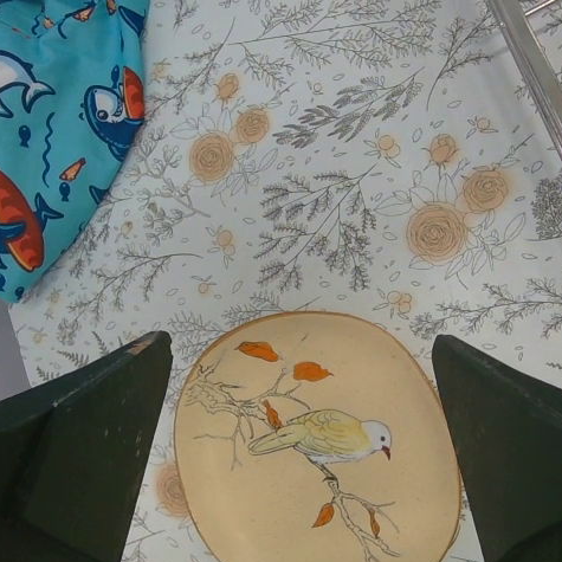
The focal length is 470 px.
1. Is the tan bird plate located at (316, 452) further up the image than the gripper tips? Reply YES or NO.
NO.
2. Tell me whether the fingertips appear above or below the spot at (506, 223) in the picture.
In the picture, the fingertips are below the spot at (506, 223).
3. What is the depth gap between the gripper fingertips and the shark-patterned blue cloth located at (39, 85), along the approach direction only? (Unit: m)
0.26 meters forward.
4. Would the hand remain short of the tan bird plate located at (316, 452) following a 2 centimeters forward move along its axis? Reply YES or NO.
YES.
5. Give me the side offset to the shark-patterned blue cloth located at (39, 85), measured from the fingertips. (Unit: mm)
206 millimeters to the left to line up with the shark-patterned blue cloth located at (39, 85).
